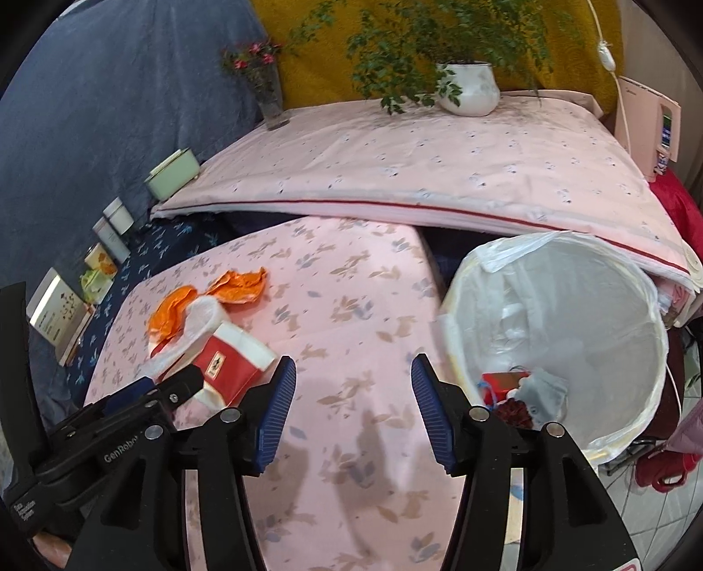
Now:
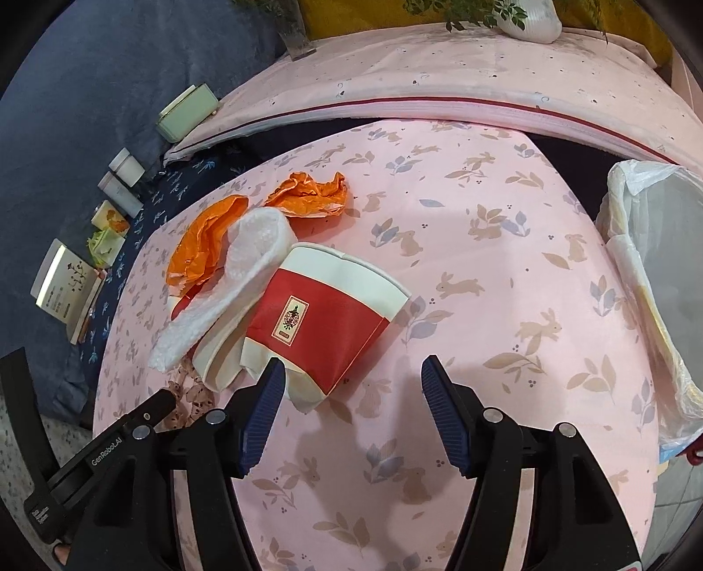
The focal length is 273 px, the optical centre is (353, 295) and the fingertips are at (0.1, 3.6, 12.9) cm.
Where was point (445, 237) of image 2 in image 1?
[315, 319]
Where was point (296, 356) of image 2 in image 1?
[217, 386]
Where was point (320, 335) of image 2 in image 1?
[228, 375]
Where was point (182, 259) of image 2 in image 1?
[159, 321]
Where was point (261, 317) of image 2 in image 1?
[201, 361]
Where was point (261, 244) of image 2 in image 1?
[205, 318]
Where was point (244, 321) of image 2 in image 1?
[192, 363]
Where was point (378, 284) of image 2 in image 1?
[258, 351]
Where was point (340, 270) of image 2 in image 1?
[240, 340]
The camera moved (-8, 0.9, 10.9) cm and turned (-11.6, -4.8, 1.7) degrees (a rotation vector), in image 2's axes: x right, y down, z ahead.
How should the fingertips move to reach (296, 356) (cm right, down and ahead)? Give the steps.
Match in image 1: (217, 386)
Lens distortion: too large to triangulate
Estimated depth ≈ 14.1 cm
Right of the camera = (x - centre x) × depth / focal length = (296 - 353) × 14.1 / 273 = -2.9 cm
Down from the camera = (y - centre y) × depth / focal length = (356 - 295) × 14.1 / 273 = 3.2 cm
From the fingertips = (right, down, depth) - fingertips = (-2.9, 3.2, 14.1) - (0.1, 3.6, 12.9) = (-3.0, -0.4, 1.2) cm
Between the fingers? maybe
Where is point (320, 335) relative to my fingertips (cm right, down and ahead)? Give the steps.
Match in image 1: (228, 375)
Lens distortion: too large to triangulate
Estimated depth ≈ 14.0 cm
Right of the camera = (x - centre x) × depth / focal length = (320 - 353) × 14.0 / 273 = -1.7 cm
Down from the camera = (y - centre y) × depth / focal length = (335 - 295) × 14.0 / 273 = 2.1 cm
From the fingertips = (right, down, depth) - fingertips = (-1.7, 2.1, 14.0) - (0.1, 3.6, 12.9) = (-1.8, -1.5, 1.1) cm
Between the fingers? maybe
